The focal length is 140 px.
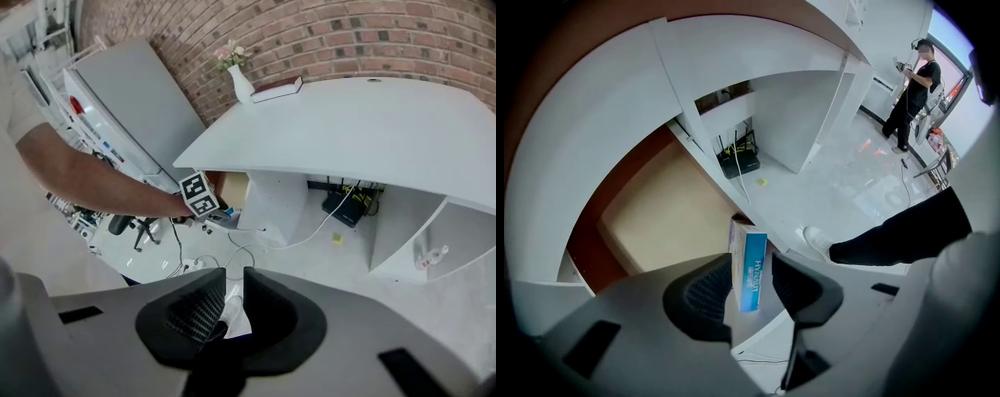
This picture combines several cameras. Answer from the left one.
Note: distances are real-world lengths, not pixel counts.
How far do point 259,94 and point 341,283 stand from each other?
1.15 meters

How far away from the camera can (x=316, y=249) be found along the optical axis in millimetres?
903

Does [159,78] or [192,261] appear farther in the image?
[192,261]

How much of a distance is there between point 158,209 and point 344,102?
643 millimetres

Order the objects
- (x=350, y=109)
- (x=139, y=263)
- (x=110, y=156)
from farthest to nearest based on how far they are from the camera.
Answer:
(x=139, y=263)
(x=110, y=156)
(x=350, y=109)

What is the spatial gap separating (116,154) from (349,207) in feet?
6.67

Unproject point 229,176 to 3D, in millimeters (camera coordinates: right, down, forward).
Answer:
(-99, -118, 754)

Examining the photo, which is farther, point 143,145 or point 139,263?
point 139,263

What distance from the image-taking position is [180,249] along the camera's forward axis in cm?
136.2

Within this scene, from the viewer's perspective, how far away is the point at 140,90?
0.65 m

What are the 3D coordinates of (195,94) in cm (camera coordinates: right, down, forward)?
(-41.9, -86.6, 97.0)

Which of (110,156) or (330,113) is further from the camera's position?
(110,156)

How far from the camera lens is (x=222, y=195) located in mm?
745

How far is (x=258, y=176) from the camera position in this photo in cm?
54.8

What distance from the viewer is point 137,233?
190.2 cm

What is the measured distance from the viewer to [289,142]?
0.37m

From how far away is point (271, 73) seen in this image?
652 millimetres

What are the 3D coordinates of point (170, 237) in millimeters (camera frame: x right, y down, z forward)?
(-936, 486, 1554)

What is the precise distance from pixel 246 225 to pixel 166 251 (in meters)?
1.36

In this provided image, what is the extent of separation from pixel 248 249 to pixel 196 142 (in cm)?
87.1

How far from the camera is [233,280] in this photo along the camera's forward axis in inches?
39.19

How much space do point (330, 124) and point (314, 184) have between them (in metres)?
0.88

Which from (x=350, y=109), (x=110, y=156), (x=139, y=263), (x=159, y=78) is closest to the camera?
(x=350, y=109)
